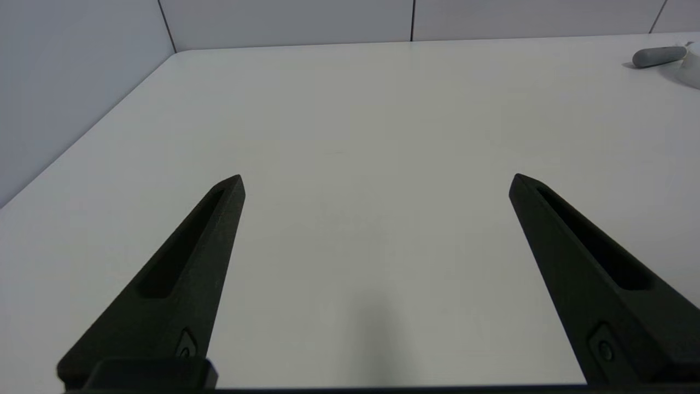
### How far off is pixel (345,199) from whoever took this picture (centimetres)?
29.2

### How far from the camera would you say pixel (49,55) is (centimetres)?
35.1

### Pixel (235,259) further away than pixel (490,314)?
Yep

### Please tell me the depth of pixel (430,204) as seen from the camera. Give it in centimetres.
28.5

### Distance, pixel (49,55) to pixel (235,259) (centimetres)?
30.9

